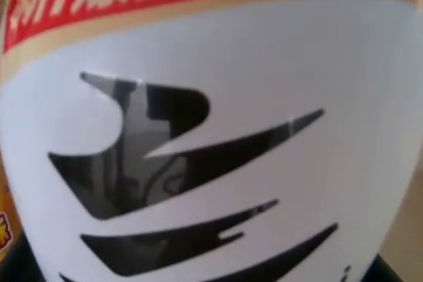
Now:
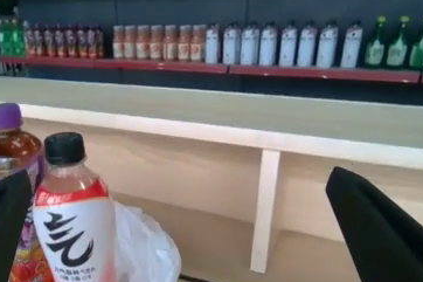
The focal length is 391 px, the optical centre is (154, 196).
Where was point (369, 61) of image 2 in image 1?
out of view
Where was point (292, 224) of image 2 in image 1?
out of view
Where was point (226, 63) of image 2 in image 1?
out of view
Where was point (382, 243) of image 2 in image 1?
on the gripper
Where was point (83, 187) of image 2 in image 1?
out of view
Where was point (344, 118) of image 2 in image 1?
out of view
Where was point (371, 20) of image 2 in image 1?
out of view
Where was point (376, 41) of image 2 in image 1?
out of view
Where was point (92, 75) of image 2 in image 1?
out of view
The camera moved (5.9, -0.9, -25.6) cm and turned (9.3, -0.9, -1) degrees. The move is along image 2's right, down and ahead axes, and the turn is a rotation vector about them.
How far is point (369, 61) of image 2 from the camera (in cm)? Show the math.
In image 1: out of view, so can't triangulate
Depth ≈ 163.3 cm
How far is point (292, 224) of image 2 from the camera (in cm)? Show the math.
In image 1: out of view, so can't triangulate
Depth ≈ 52.6 cm
